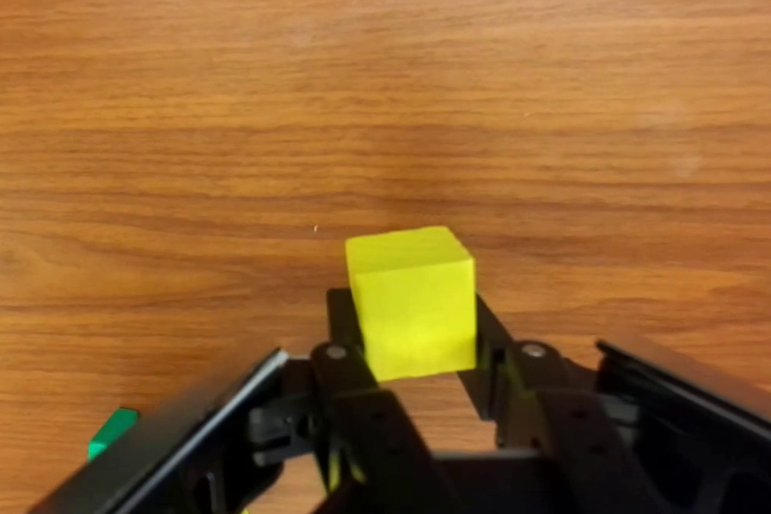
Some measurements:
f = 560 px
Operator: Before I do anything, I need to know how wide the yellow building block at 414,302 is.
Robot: Something like 0.031 m.
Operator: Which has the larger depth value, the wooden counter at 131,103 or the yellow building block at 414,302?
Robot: The wooden counter is further.
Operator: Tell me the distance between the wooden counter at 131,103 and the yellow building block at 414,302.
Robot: Around 0.157 m, point to point.
